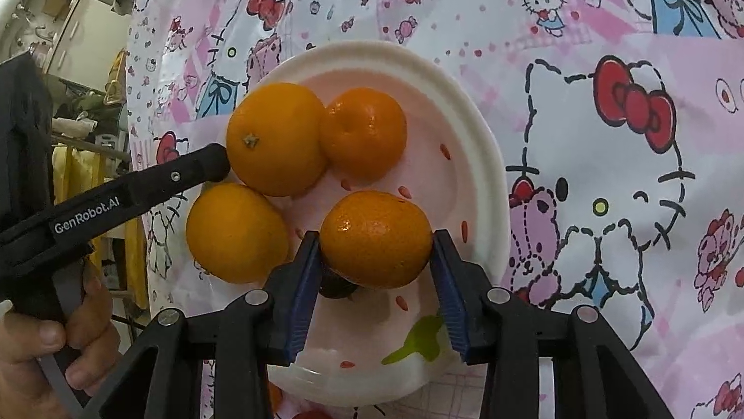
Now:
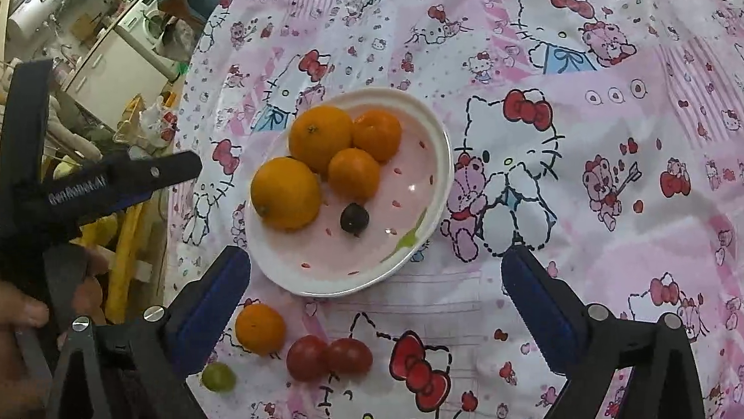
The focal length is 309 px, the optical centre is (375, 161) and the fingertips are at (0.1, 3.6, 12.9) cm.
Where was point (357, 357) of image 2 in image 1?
out of view
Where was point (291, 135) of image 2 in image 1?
[227, 145]
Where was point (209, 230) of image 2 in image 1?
[171, 262]
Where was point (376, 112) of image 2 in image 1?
[360, 92]
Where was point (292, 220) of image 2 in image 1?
[252, 274]
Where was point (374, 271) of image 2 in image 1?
[377, 380]
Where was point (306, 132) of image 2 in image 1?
[243, 147]
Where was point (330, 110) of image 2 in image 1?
[284, 90]
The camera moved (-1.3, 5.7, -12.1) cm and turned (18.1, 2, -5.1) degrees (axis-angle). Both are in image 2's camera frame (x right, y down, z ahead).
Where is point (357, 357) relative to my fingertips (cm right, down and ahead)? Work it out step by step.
In image 1: out of view, so can't triangulate
Depth ≈ 17.8 cm
Right of the camera ≈ -1.3 cm
Down from the camera ≈ 13.2 cm
From the fingertips = (right, down, depth) − fingertips = (-1.3, 13.2, 17.8) − (0.1, 3.6, 12.9) = (-1.4, 9.6, 4.9) cm
Between the fingers? no
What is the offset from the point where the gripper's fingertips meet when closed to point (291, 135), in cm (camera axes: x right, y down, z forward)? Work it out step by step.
In image 1: (227, 145)
Lens distortion: small
With the camera's turn undone = (227, 145) rotated by (-18.1, -2, 5.1) degrees = (207, 231)
Parallax in y = 231 − 135 = 96 px
Pixels from centre = 231 − 161 = 70 px
Depth = (focal length × move down − pixels from centre × move ahead) / parallax = (309 × 5.7 − 70 × (-12.1)) / 96 = (1761.3 − (-847)) / 96 = 2608.3 / 96 = 27.2 cm
Right of the camera ≈ -7.7 cm
Down from the camera ≈ -2.4 cm
From the fingertips = (right, down, depth) − fingertips = (-7.7, -2.4, 27.2) − (0.1, 3.6, 12.9) = (-7.8, -6.0, 14.3) cm
Between the fingers? no
